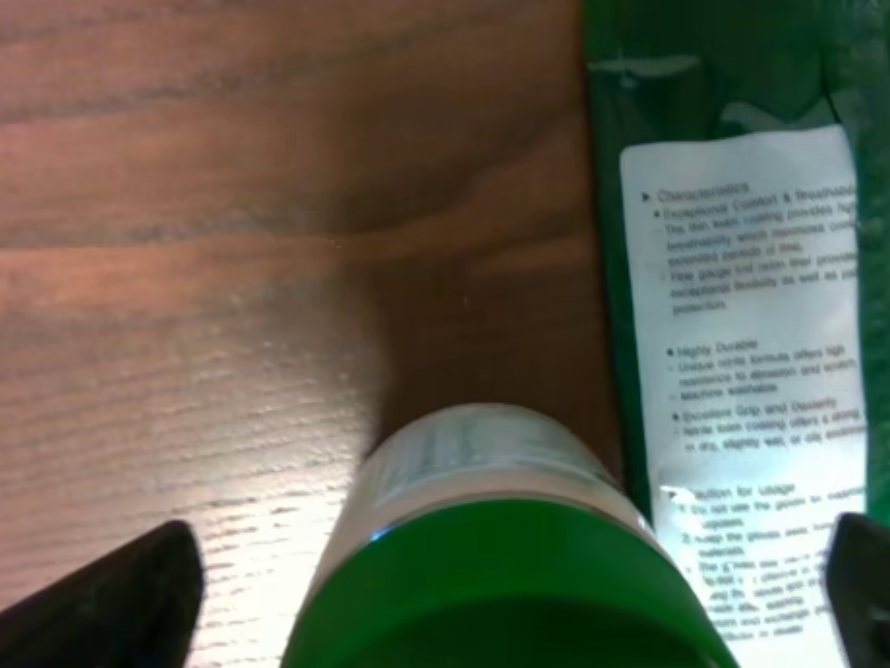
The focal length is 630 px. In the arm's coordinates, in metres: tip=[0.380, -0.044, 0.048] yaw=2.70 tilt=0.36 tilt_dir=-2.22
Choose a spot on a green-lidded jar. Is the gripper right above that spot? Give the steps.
Green-lidded jar: at (498, 587)
Going straight down, the gripper lands at: (501, 576)
Offset right in the image ≈ -0.002 m
Offset up in the image ≈ 0.011 m
Image right, in the arm's axes = (cos(yaw), sin(yaw)) = (cos(2.70), sin(2.70)) = (-0.904, 0.427)
Image up, in the arm's axes = (-sin(yaw), cos(yaw)) = (-0.427, -0.904)
Move = offset right × image right + offset up × image up = -0.002 × (-0.904, 0.427) + 0.011 × (-0.427, -0.904) = (-0.003, -0.011) m
New position = tip + move = (0.380, -0.044) + (-0.003, -0.011) = (0.377, -0.055) m
Length of the move = √((-0.003)² + (-0.011)²) = 0.011 m
Lined up (within 0.02 m)? 0.011 < 0.02, so yes
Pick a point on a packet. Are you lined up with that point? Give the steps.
Packet: at (722, 146)
Going straight down, the gripper lands at: (501, 576)
Offset right in the image ≈ 0.054 m
Offset up in the image ≈ 0.078 m
Image right, in the arm's axes = (cos(yaw), sin(yaw)) = (cos(2.70), sin(2.70)) = (-0.904, 0.427)
Image up, in the arm's axes = (-sin(yaw), cos(yaw)) = (-0.427, -0.904)
Move = offset right × image right + offset up × image up = 0.054 × (-0.904, 0.427) + 0.078 × (-0.427, -0.904) = (-0.082, -0.047) m
New position = tip + move = (0.380, -0.044) + (-0.082, -0.047) = (0.298, -0.091) m
Length of the move = √((-0.082)² + (-0.047)²) = 0.095 m
Lined up (within 0.02 m)? 0.095 ≥ 0.02, so no
